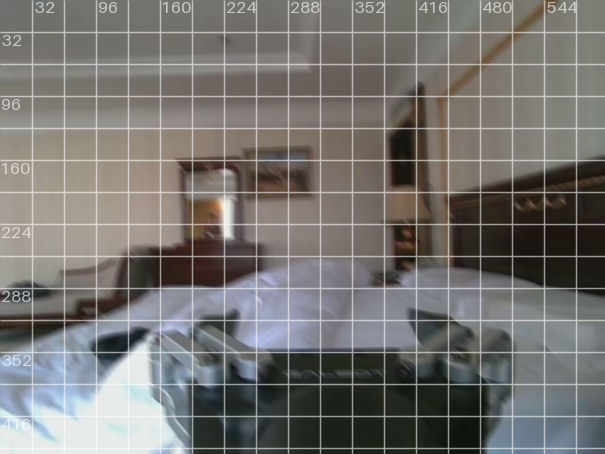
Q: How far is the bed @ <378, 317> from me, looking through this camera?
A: 1.65m
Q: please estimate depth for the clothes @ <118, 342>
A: 1.12m
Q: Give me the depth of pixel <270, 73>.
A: 3.52m
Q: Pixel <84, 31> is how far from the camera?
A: 2.86m
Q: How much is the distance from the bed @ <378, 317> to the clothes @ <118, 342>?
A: 1.04m
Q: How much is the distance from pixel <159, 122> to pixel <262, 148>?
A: 1.25m
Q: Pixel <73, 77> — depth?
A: 3.35m
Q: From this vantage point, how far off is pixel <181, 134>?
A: 4.37m
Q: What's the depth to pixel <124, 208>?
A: 4.34m
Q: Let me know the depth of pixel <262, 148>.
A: 4.41m
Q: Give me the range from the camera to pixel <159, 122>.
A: 4.36m
